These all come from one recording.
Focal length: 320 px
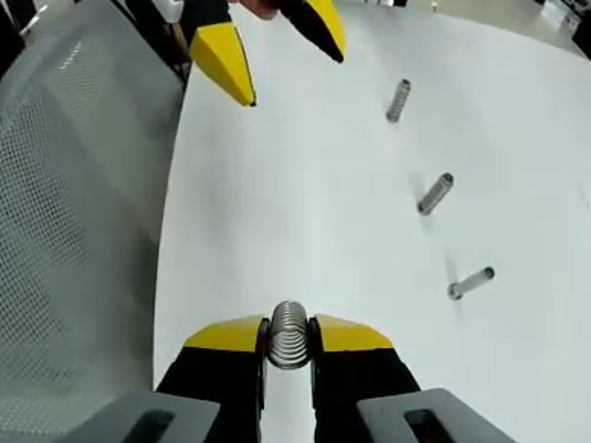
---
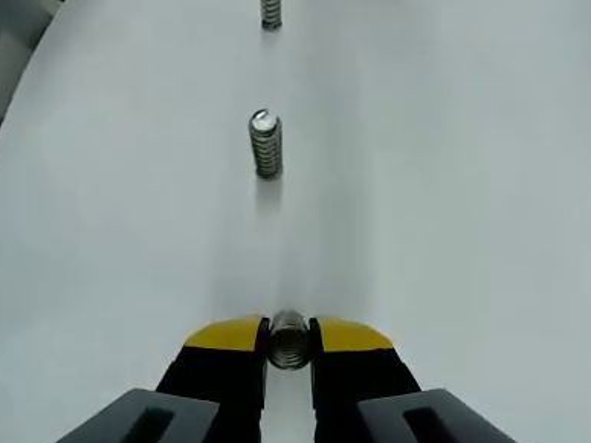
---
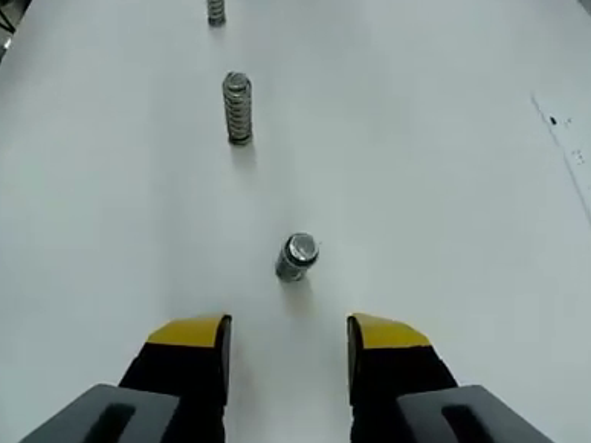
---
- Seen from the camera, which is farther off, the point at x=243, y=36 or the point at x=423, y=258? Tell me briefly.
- Probably the point at x=243, y=36.
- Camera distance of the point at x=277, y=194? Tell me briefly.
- Maybe 0.200 m.
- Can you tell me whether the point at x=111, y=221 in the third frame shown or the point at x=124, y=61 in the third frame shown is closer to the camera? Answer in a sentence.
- The point at x=111, y=221 in the third frame shown is closer.
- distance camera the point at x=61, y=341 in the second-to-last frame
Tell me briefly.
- It's roughly 0.160 m from the lens.
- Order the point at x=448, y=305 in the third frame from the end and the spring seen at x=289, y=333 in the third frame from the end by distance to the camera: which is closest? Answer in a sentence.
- The spring seen at x=289, y=333 in the third frame from the end is nearer the lens.
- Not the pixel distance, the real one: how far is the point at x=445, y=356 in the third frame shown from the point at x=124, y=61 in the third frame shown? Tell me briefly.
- approx 0.328 m
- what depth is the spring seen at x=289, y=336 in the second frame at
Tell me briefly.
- About 0.110 m from the camera.
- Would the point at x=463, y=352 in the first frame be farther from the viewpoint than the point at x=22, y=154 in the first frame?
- yes
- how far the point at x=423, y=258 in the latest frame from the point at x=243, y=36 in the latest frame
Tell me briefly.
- I'd say 0.227 m.
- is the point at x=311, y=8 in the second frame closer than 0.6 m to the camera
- yes
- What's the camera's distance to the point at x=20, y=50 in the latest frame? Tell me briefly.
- I'd estimate 0.215 m.
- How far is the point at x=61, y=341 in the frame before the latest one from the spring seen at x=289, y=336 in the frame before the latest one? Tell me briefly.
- 0.162 m
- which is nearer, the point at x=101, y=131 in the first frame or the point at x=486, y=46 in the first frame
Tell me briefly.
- Looks like the point at x=101, y=131 in the first frame.
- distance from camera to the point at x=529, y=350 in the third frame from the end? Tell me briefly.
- About 0.250 m from the camera.
